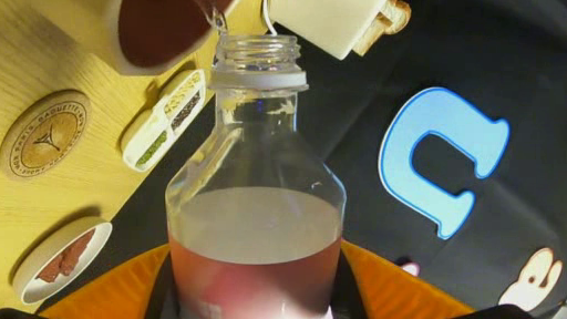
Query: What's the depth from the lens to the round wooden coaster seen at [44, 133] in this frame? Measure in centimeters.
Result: 22.0 centimetres
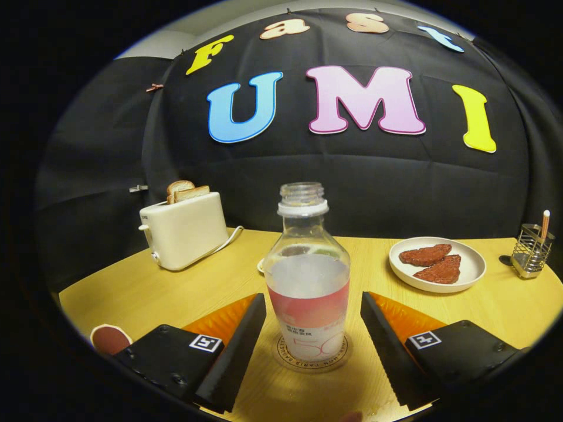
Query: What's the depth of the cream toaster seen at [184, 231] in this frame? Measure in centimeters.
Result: 39.1 centimetres
